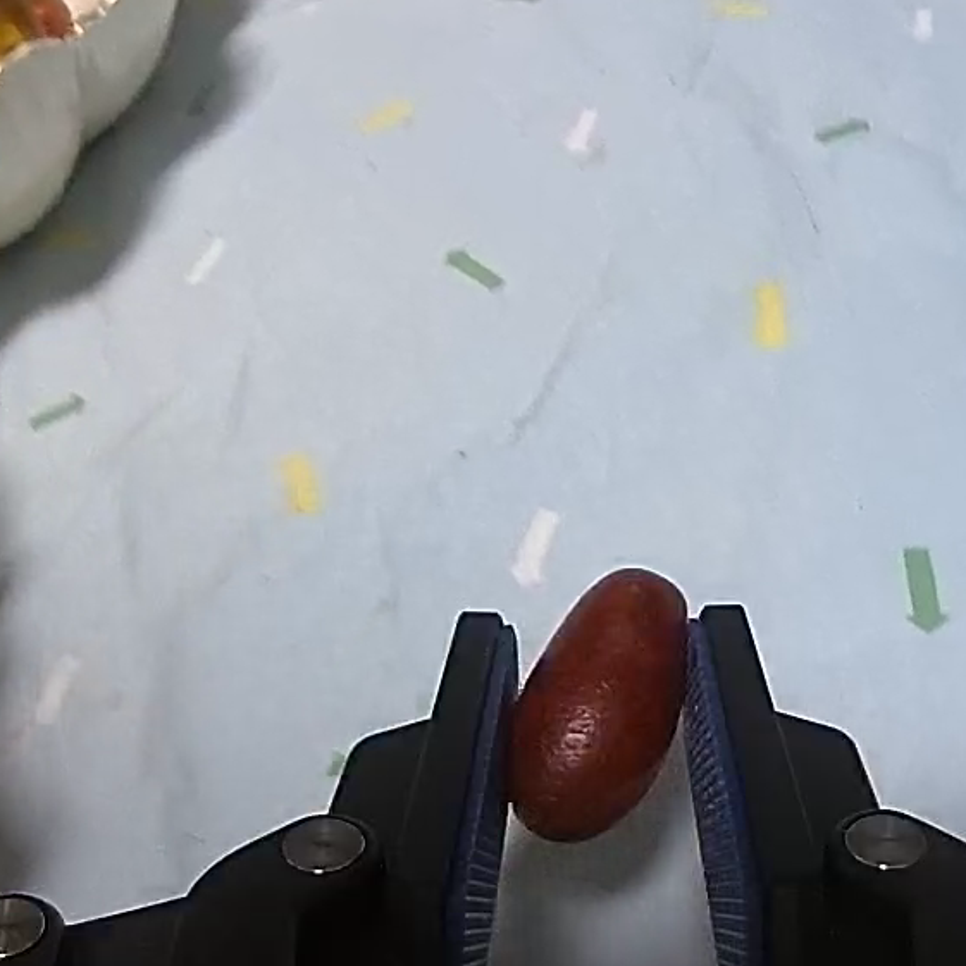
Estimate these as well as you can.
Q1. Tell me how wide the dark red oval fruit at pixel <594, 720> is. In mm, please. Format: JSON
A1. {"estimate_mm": 17}

